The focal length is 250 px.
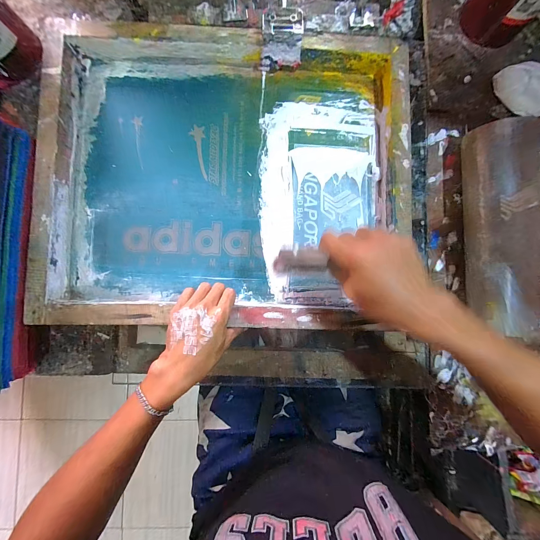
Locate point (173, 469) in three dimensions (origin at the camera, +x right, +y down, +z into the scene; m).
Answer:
(-0.364, 0.756, 0.956)

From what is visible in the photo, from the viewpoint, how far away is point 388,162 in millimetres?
393

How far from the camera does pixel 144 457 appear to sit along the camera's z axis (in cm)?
95.5

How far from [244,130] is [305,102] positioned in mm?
111

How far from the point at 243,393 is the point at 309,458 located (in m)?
0.149

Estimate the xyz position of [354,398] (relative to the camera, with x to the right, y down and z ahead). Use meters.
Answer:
(0.144, 0.219, 0.431)

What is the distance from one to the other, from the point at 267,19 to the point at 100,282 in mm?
470

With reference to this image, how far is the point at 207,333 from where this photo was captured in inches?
12.10

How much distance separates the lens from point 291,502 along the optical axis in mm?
384

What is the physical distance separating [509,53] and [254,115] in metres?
0.472

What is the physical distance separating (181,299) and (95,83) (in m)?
0.392

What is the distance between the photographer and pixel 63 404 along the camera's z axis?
3.233ft

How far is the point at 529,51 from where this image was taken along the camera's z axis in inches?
17.18

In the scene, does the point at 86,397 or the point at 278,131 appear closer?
the point at 278,131

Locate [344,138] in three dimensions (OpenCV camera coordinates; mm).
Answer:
(125, -219, 419)

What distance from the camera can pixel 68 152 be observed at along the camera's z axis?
39.4 cm

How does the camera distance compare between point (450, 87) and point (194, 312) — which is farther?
point (450, 87)

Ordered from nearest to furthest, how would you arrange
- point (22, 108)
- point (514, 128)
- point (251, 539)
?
point (251, 539)
point (514, 128)
point (22, 108)

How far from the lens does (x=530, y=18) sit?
0.407 meters

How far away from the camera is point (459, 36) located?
1.414 ft

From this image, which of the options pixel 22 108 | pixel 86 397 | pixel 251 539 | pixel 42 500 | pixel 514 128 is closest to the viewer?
pixel 251 539

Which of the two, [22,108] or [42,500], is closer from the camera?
[42,500]

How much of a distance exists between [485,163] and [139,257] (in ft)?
1.815
